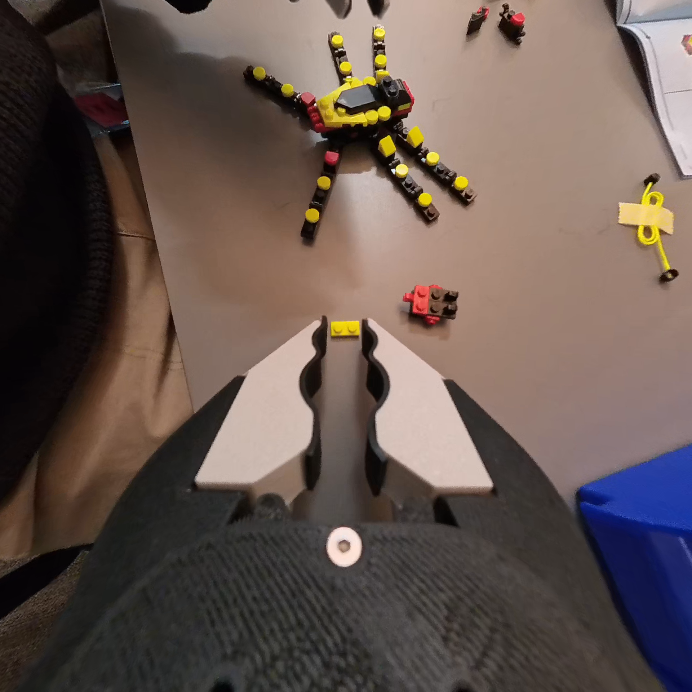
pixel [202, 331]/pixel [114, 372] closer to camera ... pixel [202, 331]
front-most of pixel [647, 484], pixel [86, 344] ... pixel [647, 484]
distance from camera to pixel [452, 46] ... 8.3 inches
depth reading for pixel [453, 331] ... 6.6 inches
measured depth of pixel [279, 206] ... 7.1 inches
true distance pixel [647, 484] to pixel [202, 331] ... 9.0 inches
